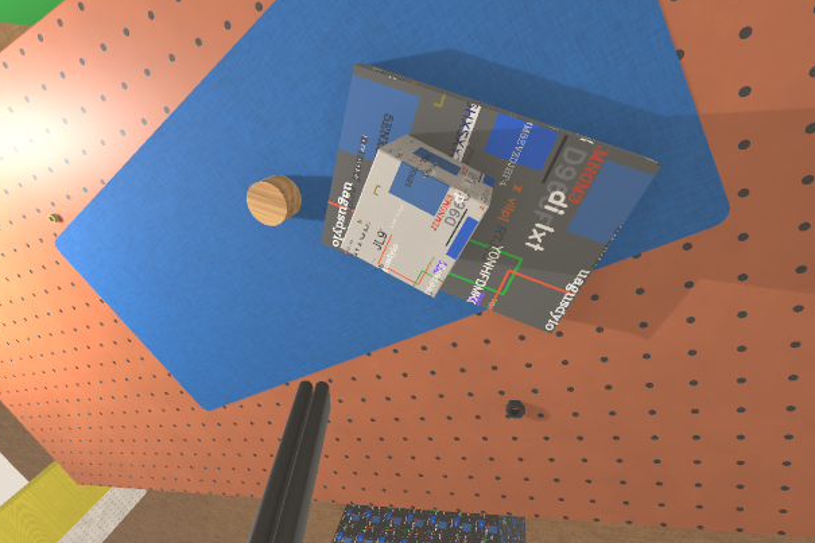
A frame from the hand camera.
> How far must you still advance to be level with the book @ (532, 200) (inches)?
7.0 in
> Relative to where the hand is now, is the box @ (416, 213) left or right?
right
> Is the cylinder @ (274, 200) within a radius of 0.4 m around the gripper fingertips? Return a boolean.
true
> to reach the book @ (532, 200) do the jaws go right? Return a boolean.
true
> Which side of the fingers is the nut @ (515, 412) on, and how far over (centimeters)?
right 14.3 cm
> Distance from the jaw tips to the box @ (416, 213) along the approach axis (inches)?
5.2 in
